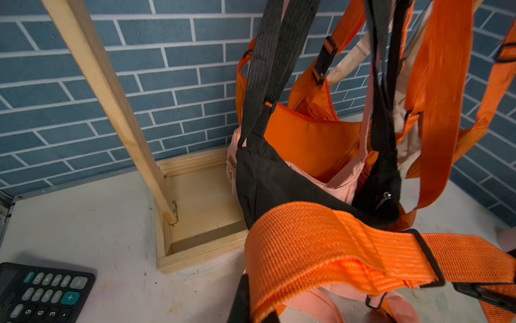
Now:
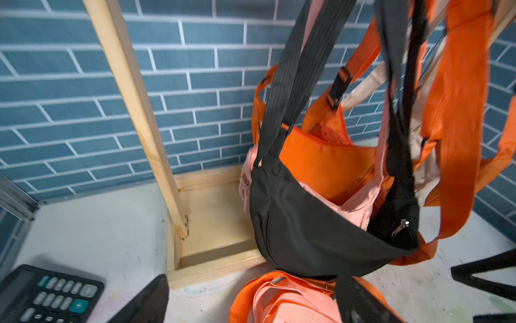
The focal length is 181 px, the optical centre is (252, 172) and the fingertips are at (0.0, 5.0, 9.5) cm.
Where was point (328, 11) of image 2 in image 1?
out of view
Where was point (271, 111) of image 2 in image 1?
[252, 87]
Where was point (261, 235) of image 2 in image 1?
[249, 216]
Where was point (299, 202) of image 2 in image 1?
[286, 182]
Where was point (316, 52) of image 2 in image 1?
[298, 20]
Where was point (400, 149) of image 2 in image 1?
[384, 123]
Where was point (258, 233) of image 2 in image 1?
[246, 214]
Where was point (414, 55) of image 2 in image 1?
[400, 23]
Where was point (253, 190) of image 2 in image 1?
[239, 172]
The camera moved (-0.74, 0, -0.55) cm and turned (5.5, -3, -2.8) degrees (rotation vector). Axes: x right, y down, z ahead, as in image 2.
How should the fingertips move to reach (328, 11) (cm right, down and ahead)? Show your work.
Match in image 1: out of view, so can't triangulate
Estimated depth ≈ 18.5 cm
Right of the camera ≈ 7.8 cm
Down from the camera ≈ -15.5 cm
Offset = (right, down, depth) - fingertips = (7.8, -15.5, 18.5) - (0.0, 5.0, 9.5) = (7.8, -20.5, 9.0) cm
Between the fingers? no
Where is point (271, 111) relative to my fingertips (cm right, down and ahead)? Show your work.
Match in image 1: (252, 87)
Lens distortion: small
Corrected for the turn = (252, 87) rotated by (-5.5, 3, 2.8) degrees = (265, 108)
Parallax in x = 265 - 271 = -6 px, too small to triangulate
Estimated depth ≈ 21.9 cm
Right of the camera ≈ 2.2 cm
Down from the camera ≈ -6.9 cm
Offset = (right, down, depth) - fingertips = (2.2, -6.9, 21.9) - (0.0, 5.0, 9.5) = (2.2, -11.9, 12.4) cm
Between the fingers? no
